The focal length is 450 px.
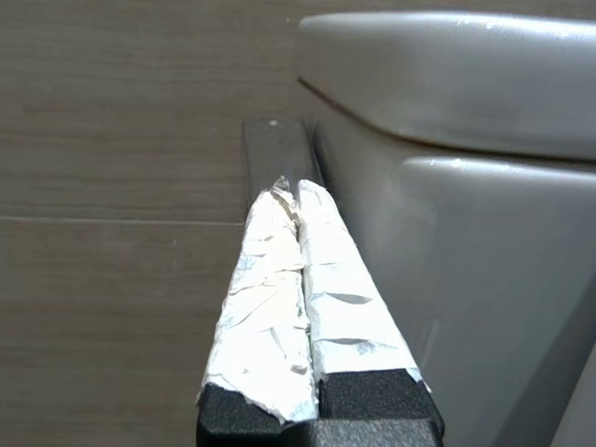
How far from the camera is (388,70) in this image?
0.394ft

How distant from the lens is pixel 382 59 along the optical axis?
12.3 centimetres

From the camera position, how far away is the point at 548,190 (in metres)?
0.115

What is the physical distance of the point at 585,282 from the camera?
0.403 ft

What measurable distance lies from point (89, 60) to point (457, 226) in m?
0.306

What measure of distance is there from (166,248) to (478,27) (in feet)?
1.086

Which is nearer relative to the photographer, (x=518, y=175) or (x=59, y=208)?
(x=518, y=175)

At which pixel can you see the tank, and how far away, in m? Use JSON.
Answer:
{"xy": [496, 260], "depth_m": 0.120}

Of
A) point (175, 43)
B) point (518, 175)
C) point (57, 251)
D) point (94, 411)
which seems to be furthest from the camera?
point (94, 411)

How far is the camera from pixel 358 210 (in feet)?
0.453

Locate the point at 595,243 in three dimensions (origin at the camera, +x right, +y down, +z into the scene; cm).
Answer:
(7.3, 0.5, 11.9)

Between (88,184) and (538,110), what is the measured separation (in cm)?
33.7

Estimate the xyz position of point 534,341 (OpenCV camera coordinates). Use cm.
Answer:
(6.4, 3.2, 12.9)

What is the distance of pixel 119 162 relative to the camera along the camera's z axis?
353 millimetres

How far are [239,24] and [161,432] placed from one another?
0.417 metres

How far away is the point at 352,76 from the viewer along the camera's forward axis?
0.139m

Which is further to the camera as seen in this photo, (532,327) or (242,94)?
(242,94)

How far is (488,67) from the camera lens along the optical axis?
4.26 inches
